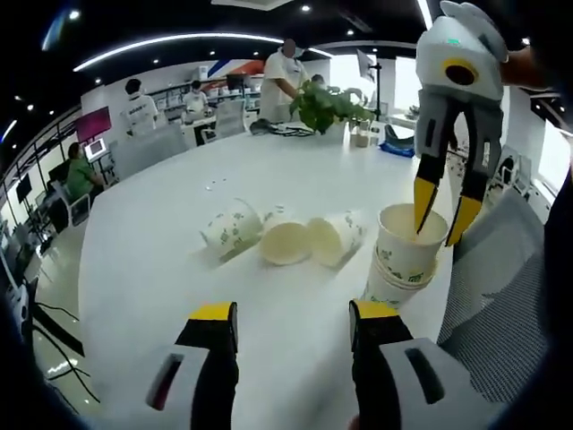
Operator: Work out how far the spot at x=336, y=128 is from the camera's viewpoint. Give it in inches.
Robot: 31.9in
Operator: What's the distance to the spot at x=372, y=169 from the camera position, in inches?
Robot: 22.6in
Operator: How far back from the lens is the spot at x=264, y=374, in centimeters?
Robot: 14.9cm
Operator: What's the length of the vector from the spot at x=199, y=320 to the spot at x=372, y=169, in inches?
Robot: 24.5in
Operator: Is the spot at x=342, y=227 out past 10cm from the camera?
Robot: yes
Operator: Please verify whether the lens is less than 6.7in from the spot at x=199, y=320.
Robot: yes
